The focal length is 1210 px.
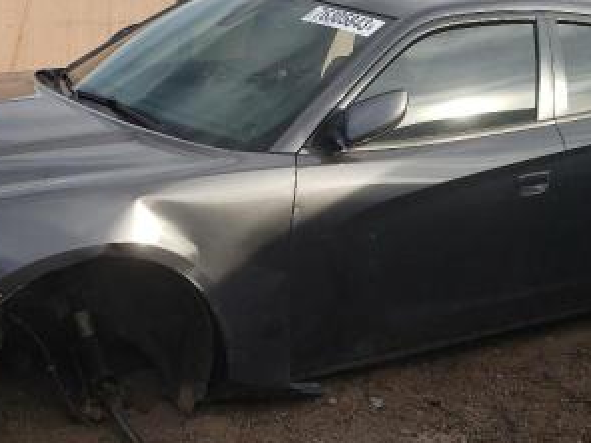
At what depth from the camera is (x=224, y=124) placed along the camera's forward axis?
4078mm

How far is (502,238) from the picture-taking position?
4369 millimetres

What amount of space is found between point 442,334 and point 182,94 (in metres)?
1.26

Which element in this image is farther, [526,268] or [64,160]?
[526,268]

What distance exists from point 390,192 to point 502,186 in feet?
1.65

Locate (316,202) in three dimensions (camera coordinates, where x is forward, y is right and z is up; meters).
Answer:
(3.89, 0.07, 0.06)

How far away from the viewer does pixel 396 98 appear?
3971 mm

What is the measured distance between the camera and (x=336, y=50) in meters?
4.23

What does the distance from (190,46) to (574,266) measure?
1684mm

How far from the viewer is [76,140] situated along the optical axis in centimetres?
393

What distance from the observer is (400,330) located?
4.20 metres

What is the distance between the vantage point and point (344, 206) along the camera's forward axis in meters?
3.94

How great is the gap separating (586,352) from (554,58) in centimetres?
120

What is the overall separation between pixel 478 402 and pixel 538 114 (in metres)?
1.09

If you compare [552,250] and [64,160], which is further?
[552,250]

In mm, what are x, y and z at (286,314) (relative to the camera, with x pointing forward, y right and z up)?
(3889, -29, -300)

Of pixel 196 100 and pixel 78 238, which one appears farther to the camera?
pixel 196 100

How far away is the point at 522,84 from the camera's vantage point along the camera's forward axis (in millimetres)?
4523

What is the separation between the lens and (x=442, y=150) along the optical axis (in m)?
4.21

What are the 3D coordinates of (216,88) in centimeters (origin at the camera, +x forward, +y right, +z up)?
(427, -28, 47)

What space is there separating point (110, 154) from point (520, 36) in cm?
169
